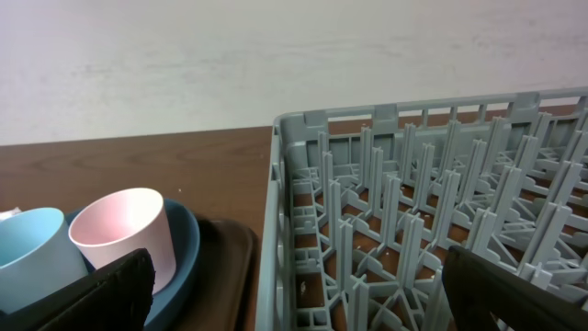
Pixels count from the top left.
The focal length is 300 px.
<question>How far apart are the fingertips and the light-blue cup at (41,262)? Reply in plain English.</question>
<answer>The distance from the fingertips to the light-blue cup at (41,262) is 24.1 cm.</answer>
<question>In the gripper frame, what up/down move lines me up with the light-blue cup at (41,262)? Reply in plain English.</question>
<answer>The gripper's vertical error to the light-blue cup at (41,262), expressed in its own frame, is 9.5 cm down.</answer>
